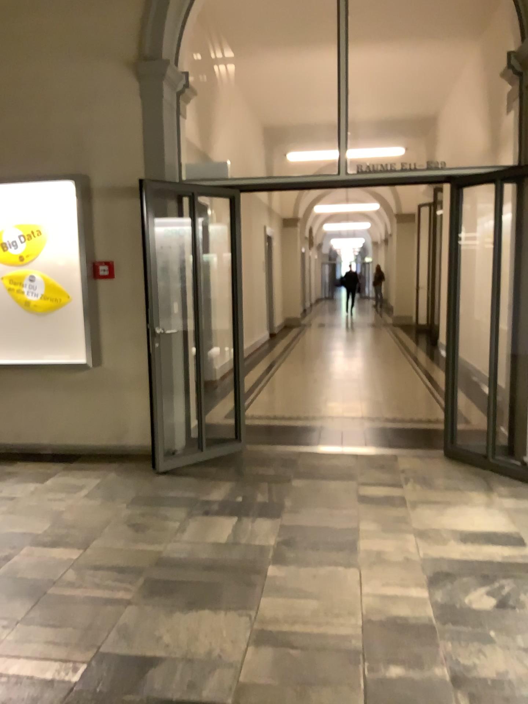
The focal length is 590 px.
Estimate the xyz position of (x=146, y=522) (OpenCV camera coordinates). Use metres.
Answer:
(-0.71, 1.02, 3.50)

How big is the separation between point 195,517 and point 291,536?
0.64 m

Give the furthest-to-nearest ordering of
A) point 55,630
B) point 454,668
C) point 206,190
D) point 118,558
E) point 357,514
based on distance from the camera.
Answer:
1. point 206,190
2. point 357,514
3. point 118,558
4. point 55,630
5. point 454,668

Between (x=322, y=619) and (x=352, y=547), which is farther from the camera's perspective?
(x=352, y=547)

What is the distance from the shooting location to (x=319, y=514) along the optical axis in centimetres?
356

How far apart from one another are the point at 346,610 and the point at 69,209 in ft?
11.7

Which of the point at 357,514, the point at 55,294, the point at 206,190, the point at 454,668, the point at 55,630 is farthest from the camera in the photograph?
the point at 55,294

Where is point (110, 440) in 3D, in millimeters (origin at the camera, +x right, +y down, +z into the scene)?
(-1277, 741, 4852)

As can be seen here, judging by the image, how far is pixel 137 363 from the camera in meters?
4.75

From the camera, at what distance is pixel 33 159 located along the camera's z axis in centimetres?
461

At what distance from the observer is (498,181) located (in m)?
4.01

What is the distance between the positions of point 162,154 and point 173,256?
2.81 feet

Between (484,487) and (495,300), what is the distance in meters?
1.28

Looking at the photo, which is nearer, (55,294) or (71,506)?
(71,506)

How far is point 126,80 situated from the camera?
14.7 ft

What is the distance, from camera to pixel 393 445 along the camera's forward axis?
4.71 meters

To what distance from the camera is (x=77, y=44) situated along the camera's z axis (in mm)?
4449

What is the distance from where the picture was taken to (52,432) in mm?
4918

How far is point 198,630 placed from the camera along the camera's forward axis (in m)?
2.44

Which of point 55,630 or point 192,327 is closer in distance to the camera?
point 55,630

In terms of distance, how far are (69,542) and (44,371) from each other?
1972 millimetres

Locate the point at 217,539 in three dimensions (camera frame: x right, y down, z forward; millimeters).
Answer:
(-265, 1049, 3270)

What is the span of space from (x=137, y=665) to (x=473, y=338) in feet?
10.7
